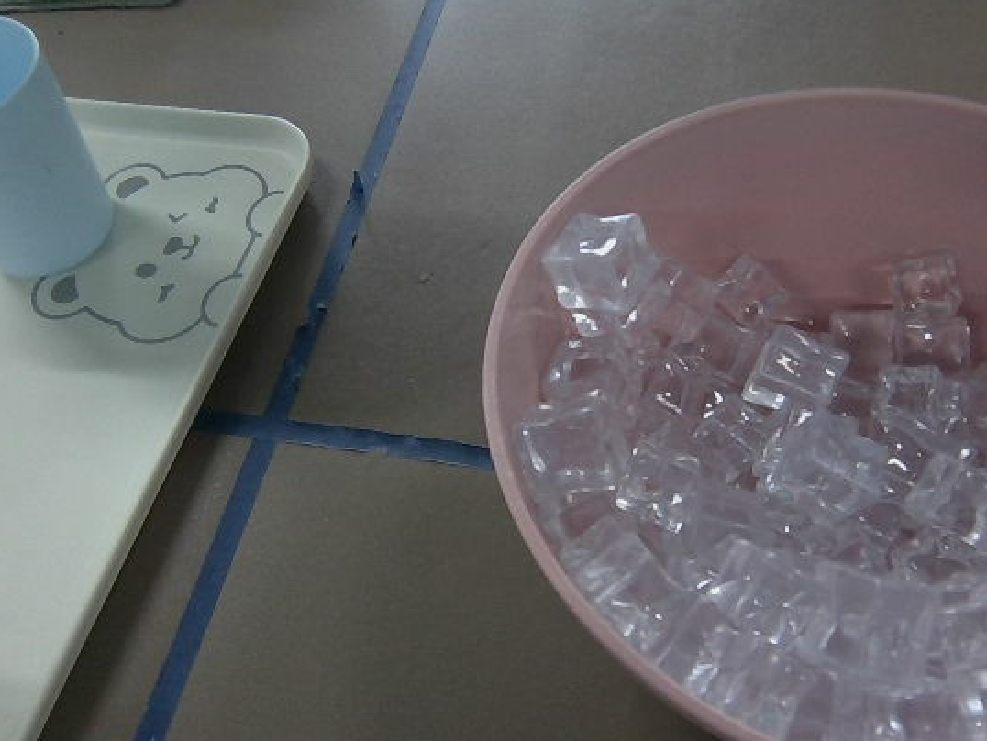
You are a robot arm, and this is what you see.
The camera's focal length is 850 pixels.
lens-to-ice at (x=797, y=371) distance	0.263 m
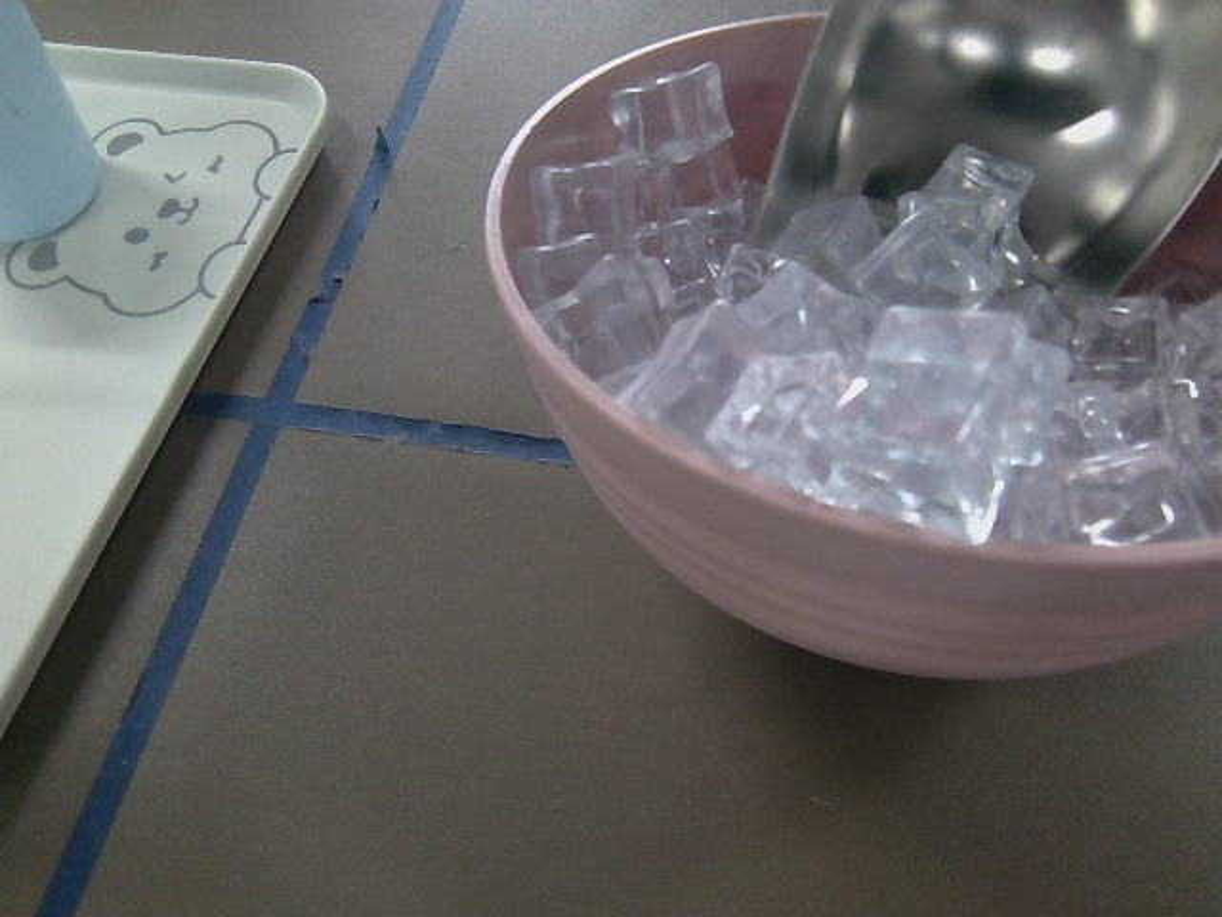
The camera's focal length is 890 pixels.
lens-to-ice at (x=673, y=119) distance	0.228 m
